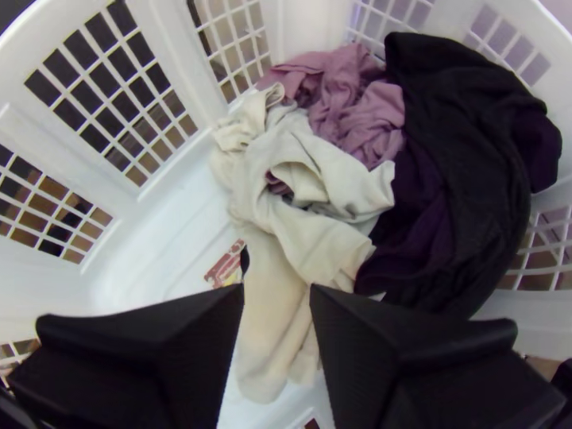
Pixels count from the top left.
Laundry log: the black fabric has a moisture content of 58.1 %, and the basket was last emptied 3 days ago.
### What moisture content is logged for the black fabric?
58.1 %

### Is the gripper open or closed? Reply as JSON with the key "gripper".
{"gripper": "open"}

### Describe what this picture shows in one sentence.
A black gripper reaches into a white plastic laundry basket with grid-like openings, which holds crumpled cream, pink, dark purple and black fabric items.

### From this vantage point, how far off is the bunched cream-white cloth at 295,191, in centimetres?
~17.2 cm.

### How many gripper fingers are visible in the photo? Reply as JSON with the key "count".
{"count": 2}

